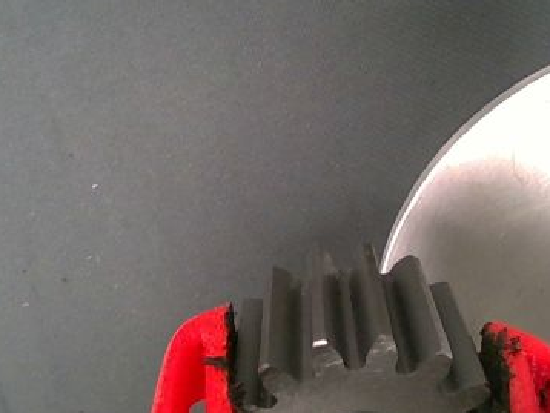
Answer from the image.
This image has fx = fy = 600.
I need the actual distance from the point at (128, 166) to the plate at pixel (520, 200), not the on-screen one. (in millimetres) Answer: 95 mm
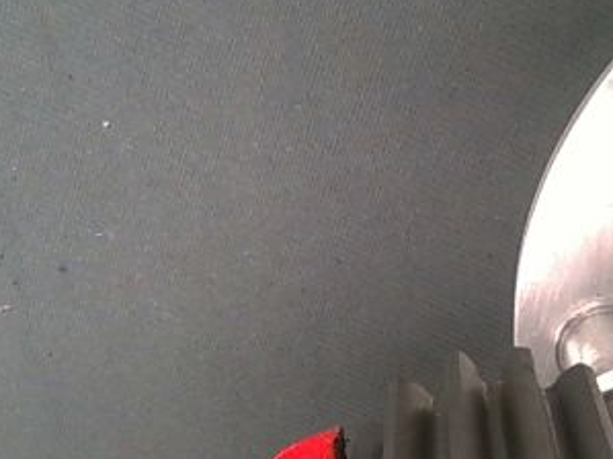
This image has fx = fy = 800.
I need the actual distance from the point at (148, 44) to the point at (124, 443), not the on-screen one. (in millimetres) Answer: 79 mm
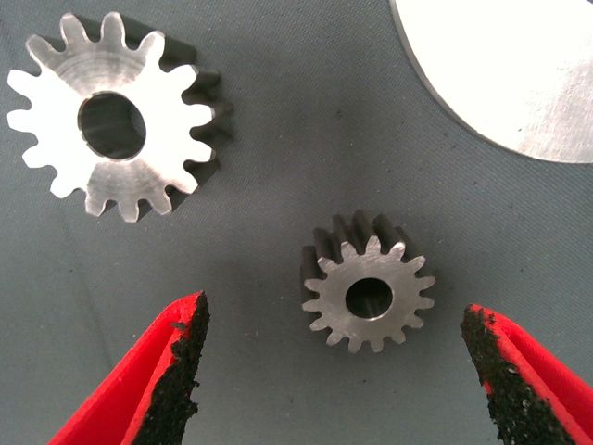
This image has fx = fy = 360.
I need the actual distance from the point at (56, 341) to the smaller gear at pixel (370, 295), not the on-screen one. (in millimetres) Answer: 129 mm
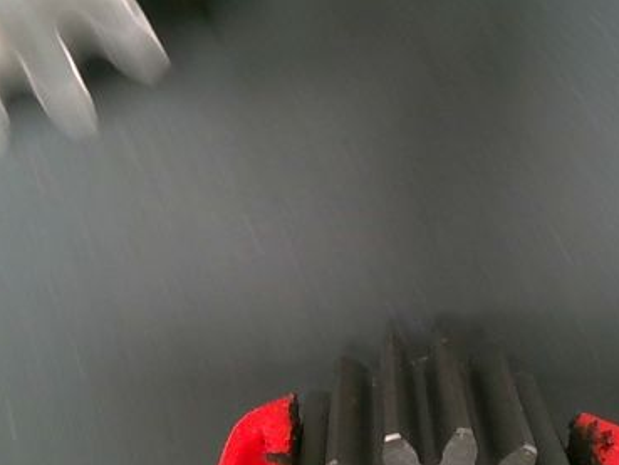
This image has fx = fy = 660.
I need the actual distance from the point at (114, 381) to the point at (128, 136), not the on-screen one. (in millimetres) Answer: 45 mm
